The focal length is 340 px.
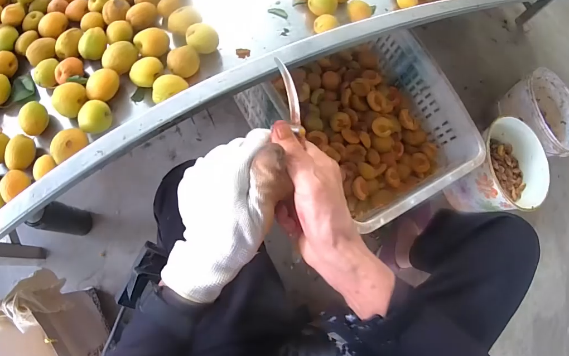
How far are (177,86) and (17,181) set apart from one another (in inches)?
9.20

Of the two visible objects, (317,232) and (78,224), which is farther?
(78,224)

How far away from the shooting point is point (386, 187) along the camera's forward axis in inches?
27.72

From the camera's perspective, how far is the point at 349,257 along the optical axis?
0.263 metres

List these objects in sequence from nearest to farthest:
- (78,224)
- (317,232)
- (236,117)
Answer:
(317,232)
(78,224)
(236,117)

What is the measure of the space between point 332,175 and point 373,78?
0.537 meters

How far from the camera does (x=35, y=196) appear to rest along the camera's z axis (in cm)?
31.5

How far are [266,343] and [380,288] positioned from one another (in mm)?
186

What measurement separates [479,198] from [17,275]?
4.116 ft

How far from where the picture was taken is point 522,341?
80.2 cm

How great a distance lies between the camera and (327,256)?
26.7cm

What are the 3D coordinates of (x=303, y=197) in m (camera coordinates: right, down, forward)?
(0.015, 0.015, 0.268)

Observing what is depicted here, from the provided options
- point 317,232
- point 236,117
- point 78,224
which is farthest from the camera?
point 236,117

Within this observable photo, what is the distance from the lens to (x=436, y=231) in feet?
1.909

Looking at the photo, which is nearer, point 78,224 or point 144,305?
point 144,305

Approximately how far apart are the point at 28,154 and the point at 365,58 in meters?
0.725

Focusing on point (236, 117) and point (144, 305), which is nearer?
point (144, 305)

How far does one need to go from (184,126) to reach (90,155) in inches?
19.73

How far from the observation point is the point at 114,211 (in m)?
0.753

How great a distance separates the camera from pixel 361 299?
27.1cm

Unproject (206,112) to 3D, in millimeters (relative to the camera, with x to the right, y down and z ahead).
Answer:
(-195, -170, 848)

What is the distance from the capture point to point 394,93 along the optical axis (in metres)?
0.752

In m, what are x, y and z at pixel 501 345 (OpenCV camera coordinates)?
(0.696, 0.484, 0.824)
